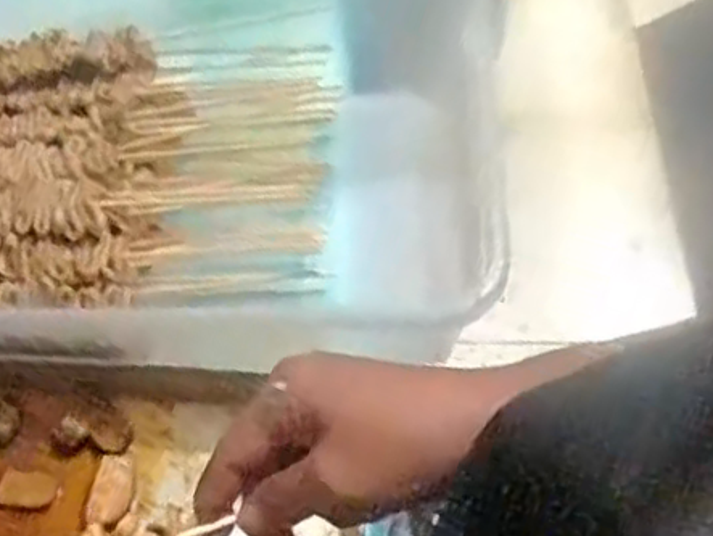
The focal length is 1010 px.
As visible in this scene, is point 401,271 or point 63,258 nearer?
point 63,258

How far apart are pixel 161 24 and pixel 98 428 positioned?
0.849 ft

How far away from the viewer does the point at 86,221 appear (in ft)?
1.714

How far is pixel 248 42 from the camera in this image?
0.616 meters

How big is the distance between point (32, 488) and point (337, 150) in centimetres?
26.5

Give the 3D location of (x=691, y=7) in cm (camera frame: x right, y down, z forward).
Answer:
(56.0, -43.8, 176.9)

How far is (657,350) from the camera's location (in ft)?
0.869

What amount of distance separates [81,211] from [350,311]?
15.5 centimetres

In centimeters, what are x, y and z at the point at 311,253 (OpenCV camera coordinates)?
(-2.6, -0.8, 58.5)

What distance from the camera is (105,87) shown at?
576 millimetres

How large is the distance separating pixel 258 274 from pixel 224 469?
0.209m

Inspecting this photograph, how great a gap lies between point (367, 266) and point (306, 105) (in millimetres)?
111

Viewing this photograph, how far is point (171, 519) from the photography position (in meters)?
0.492

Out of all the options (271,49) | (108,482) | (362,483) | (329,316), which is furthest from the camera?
(271,49)

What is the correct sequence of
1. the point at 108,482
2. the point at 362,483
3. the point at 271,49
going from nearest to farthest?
the point at 362,483 → the point at 108,482 → the point at 271,49

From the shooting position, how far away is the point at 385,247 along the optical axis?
0.597 metres

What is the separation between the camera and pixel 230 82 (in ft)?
2.020

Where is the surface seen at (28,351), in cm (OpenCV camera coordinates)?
(-16.4, 4.2, 49.6)

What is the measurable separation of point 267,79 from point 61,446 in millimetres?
256

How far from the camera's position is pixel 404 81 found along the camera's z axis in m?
0.648

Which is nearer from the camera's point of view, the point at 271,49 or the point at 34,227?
the point at 34,227

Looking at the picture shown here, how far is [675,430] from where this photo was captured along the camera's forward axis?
25.5 centimetres
